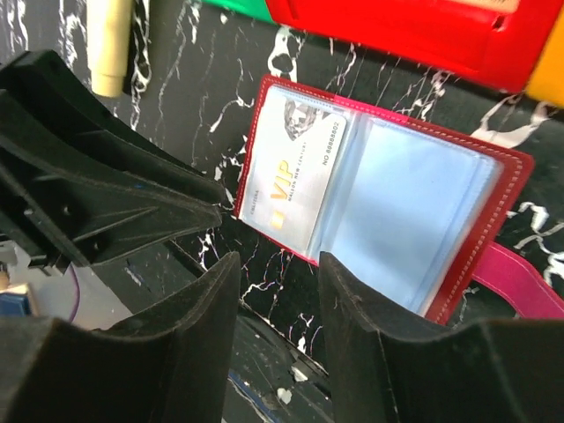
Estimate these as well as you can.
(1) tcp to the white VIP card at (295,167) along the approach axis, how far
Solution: 7.7 centimetres
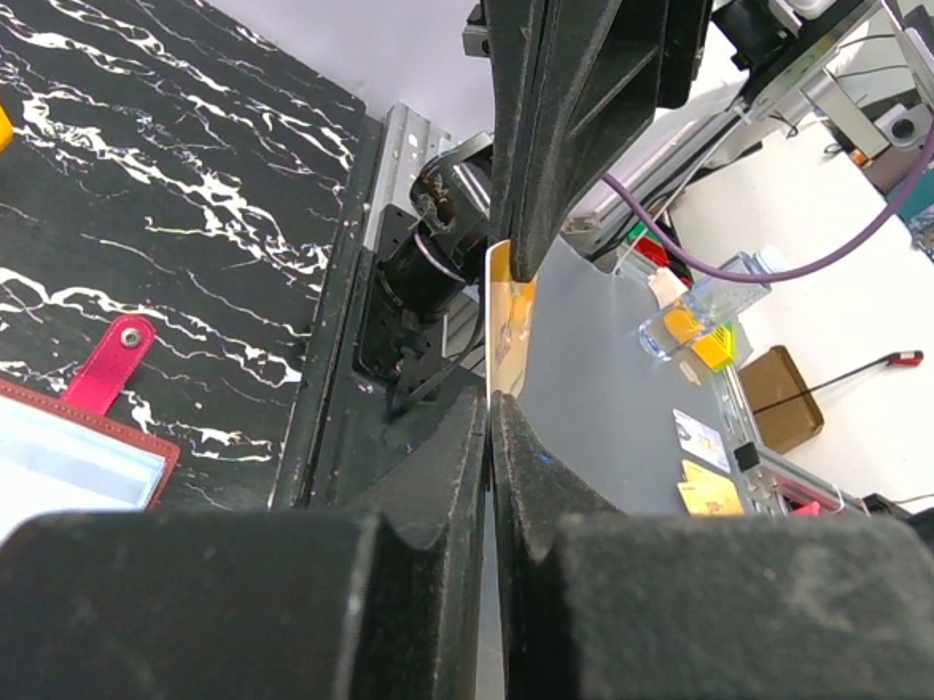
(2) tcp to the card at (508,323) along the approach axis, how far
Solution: 2.2 centimetres
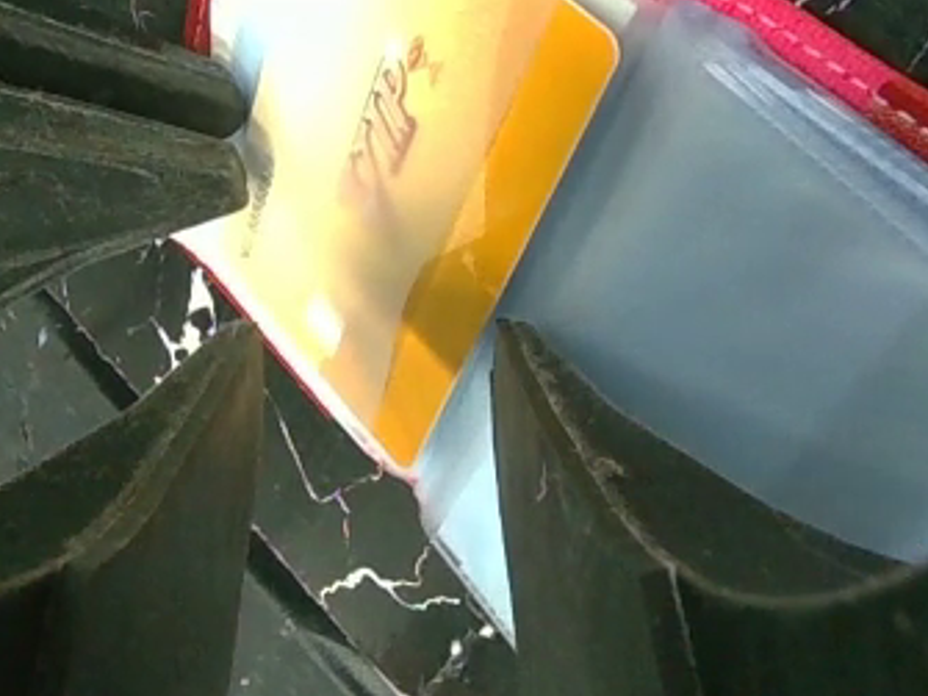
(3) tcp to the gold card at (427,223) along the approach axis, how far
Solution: 1.5 centimetres
